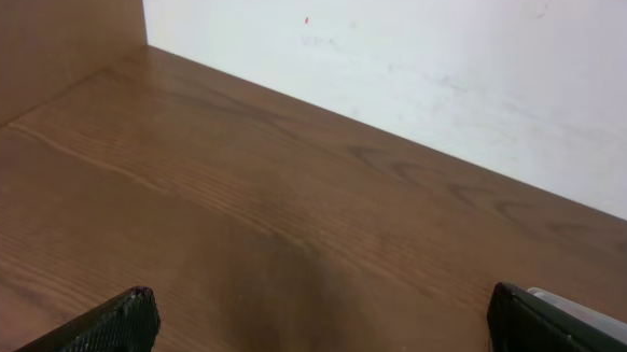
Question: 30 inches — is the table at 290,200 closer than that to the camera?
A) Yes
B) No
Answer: A

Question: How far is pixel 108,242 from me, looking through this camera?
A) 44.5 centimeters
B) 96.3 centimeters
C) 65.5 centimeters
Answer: A

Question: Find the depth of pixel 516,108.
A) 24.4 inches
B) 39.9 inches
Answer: A

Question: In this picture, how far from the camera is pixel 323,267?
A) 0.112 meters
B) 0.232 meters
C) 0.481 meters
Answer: C

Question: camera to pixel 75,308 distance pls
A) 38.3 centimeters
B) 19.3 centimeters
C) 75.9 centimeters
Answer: A

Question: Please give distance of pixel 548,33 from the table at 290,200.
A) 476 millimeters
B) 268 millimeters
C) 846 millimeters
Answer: A

